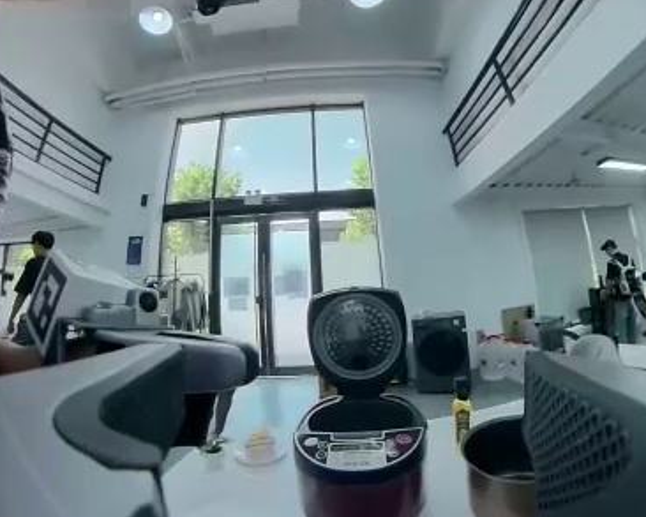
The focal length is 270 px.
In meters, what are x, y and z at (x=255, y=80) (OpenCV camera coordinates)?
(-1.227, -3.015, 3.922)

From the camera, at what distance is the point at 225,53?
4058 mm

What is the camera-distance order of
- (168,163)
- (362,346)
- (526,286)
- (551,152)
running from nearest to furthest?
(362,346)
(551,152)
(526,286)
(168,163)

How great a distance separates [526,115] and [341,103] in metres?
3.339

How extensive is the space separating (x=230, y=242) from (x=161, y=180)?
167.5 cm

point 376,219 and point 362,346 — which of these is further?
point 376,219

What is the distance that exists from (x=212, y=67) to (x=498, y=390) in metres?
6.497

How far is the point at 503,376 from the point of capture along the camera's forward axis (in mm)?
2658

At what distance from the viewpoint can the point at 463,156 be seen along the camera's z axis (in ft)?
11.492

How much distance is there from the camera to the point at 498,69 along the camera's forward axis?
7.248 ft

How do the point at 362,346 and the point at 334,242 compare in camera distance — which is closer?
the point at 362,346

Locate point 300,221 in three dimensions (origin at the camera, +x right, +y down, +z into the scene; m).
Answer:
(-0.355, -0.584, 4.180)

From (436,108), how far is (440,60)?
88.5cm

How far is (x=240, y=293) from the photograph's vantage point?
13.335 feet

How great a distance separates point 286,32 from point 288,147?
2.189 metres

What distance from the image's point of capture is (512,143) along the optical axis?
7.053 ft

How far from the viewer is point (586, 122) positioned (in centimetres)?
167.9

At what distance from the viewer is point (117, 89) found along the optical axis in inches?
153.70

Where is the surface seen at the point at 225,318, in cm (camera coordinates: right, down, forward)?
(-151.1, 93.9, 402.9)

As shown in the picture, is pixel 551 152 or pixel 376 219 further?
pixel 376 219

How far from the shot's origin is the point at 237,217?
13.858 ft

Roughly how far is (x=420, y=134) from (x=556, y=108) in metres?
2.601

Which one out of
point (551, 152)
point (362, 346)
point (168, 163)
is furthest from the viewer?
point (168, 163)
